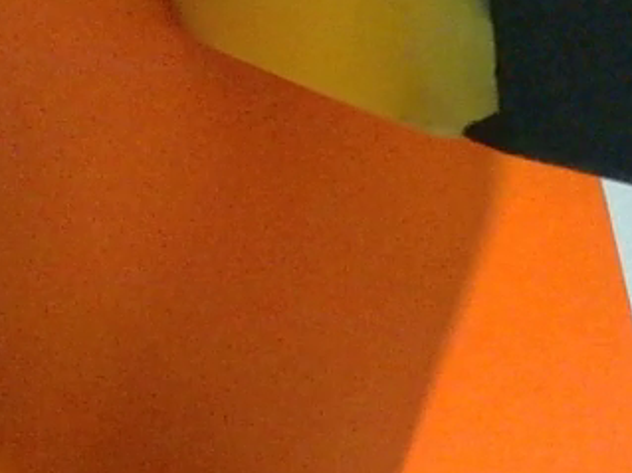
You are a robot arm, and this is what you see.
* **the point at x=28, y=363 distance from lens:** 2.9 inches
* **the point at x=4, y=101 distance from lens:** 2.9 inches
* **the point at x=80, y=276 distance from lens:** 3.0 inches
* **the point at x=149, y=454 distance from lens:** 3.1 inches
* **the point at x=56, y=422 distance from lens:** 2.9 inches
